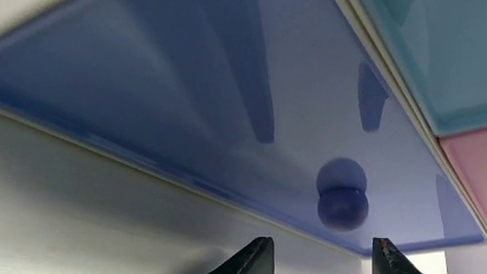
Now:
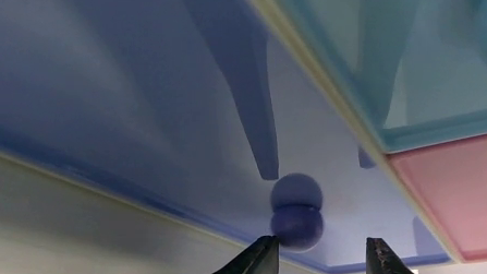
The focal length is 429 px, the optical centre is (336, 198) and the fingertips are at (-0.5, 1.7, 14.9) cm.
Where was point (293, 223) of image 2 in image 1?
[339, 205]
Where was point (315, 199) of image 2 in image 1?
[359, 182]
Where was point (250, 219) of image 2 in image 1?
[296, 203]
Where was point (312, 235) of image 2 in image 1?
[356, 216]
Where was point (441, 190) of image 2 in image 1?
[483, 172]
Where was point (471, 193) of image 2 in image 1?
out of view
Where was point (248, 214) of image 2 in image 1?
[295, 198]
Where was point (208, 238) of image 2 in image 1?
[257, 221]
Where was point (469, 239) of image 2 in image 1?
out of view
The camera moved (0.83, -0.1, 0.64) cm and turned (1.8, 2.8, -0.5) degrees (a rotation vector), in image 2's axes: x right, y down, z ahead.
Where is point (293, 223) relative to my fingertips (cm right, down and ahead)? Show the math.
In image 1: (339, 205)
Lens distortion: small
With the camera's turn undone = (339, 205) rotated by (-1.8, -2.8, 0.5) degrees = (318, 218)
Shift in x = 318 - 293 = 25 px
Pixels from centre = 318 - 336 = -18 px
Depth = (focal length · move right - pixels from centre · move ahead) / shift = (429 · 0.83 - (-18) · 0.64) / 25 = (356.07 - (-11.52)) / 25 = 367.59 / 25 = 14.7 cm
Right of the camera = (x - centre x) · depth / focal length = (293 - 336) · 14.7 / 429 = -1.5 cm
Down from the camera = (y - centre y) · depth / focal length = (223 - 198) · 14.7 / 429 = 0.9 cm
Offset = (right, down, depth) - fingertips = (-1.5, 0.9, 14.7) - (-0.5, 1.7, 14.9) = (-1.0, -0.8, -0.2) cm
Between the fingers? yes
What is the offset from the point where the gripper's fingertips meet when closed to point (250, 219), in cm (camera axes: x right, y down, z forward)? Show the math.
In image 1: (296, 203)
Lens distortion: small
With the camera's turn undone = (296, 203) rotated by (-1.8, -2.8, 0.5) degrees = (275, 216)
Shift in x = 275 - 250 = 25 px
Pixels from centre = 275 - 336 = -61 px
Depth = (focal length · move right - pixels from centre · move ahead) / shift = (429 · 0.83 - (-61) · 0.64) / 25 = (356.07 - (-39.04)) / 25 = 395.11 / 25 = 15.8 cm
Right of the camera = (x - centre x) · depth / focal length = (250 - 336) · 15.8 / 429 = -3.2 cm
Down from the camera = (y - centre y) · depth / focal length = (219 - 198) · 15.8 / 429 = 0.8 cm
Offset = (right, down, depth) - fingertips = (-3.2, 0.8, 15.8) - (-0.5, 1.7, 14.9) = (-2.7, -0.9, 0.9) cm
Between the fingers? maybe
